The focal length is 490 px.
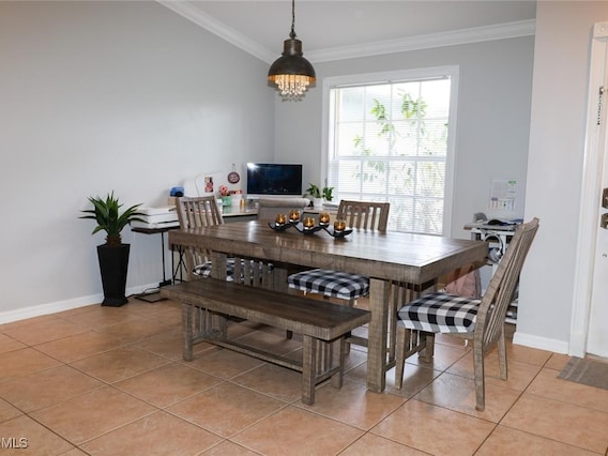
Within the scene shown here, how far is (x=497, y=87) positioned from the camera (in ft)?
15.0

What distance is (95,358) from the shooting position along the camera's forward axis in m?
3.16

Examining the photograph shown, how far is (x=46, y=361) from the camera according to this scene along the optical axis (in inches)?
122

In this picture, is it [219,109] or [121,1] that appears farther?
[219,109]

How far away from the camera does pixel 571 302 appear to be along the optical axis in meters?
3.36

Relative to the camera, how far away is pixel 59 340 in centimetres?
346

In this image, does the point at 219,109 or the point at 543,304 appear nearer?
the point at 543,304

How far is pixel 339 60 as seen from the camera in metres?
5.54

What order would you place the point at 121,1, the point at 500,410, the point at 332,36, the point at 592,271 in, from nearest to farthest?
the point at 500,410
the point at 592,271
the point at 121,1
the point at 332,36

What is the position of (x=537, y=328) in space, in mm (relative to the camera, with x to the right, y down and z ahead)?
(1643, 704, 3498)

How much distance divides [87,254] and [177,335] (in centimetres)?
136

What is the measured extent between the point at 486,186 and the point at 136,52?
138 inches

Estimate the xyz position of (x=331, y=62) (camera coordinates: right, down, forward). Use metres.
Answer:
(0.31, -1.88, 5.61)

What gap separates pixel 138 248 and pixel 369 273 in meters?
3.02

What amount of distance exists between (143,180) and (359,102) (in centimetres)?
250

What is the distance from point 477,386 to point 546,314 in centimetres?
123

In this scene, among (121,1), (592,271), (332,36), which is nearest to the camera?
(592,271)

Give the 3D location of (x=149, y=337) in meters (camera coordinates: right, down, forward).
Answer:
(-1.12, 0.79, 3.55)

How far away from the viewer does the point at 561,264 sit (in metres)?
3.38

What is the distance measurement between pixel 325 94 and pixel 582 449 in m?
4.39

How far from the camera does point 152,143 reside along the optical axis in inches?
188

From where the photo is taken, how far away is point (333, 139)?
18.9 feet
